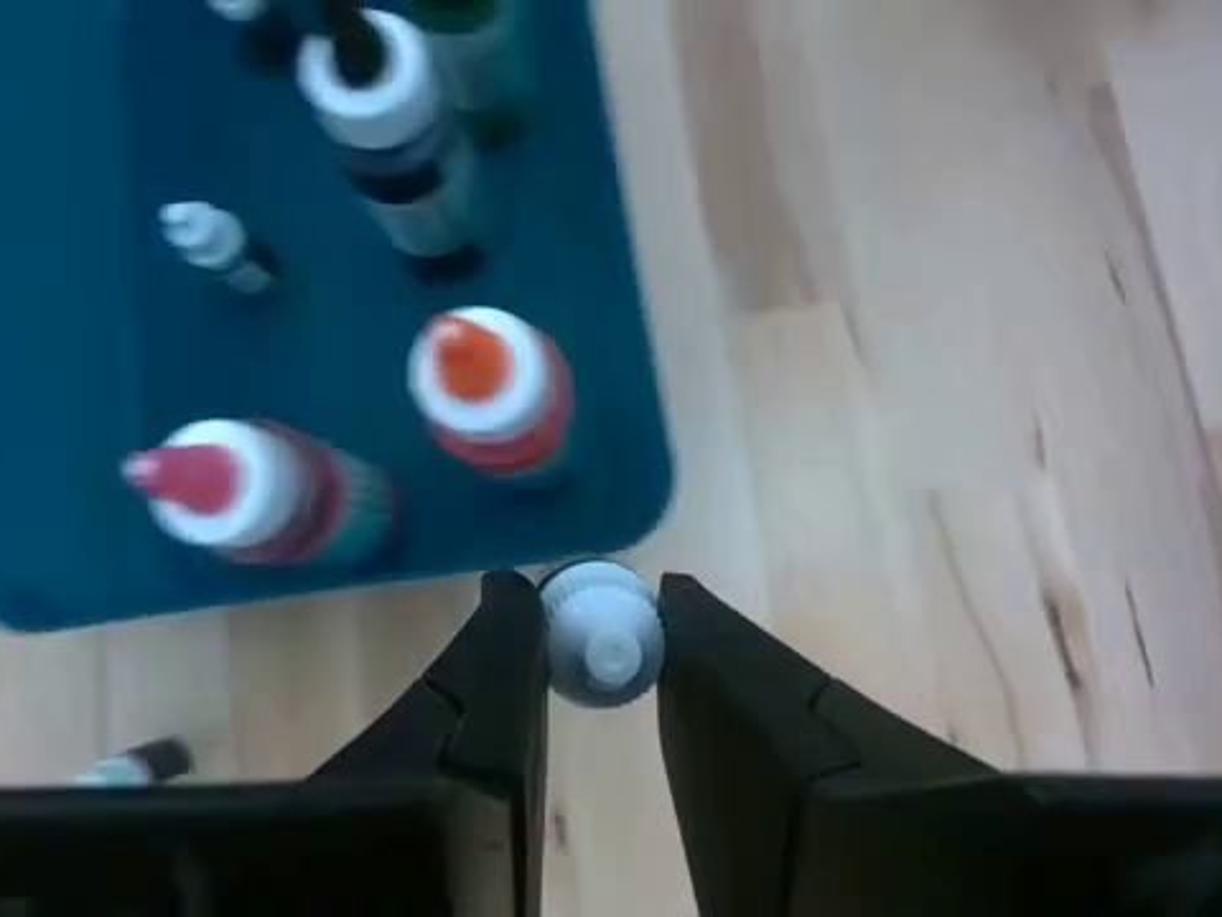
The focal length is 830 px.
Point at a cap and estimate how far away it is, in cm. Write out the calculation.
Location: (477, 365)
Edge pixels: (410, 356), (550, 392)
Apparent size = √((550 − 410)² + (392 − 356)²) = 145 px
True size ≈ 3.0 cm
Distance = focal length × true size / apparent size = 830 × 3.0 / 145 = 17.2 cm
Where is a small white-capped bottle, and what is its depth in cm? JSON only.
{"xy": [204, 233], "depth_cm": 24.6}
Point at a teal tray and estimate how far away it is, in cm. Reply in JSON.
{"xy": [126, 118], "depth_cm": 30.5}
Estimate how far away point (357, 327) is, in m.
0.281
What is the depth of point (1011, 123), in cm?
26.1
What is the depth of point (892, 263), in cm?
26.0
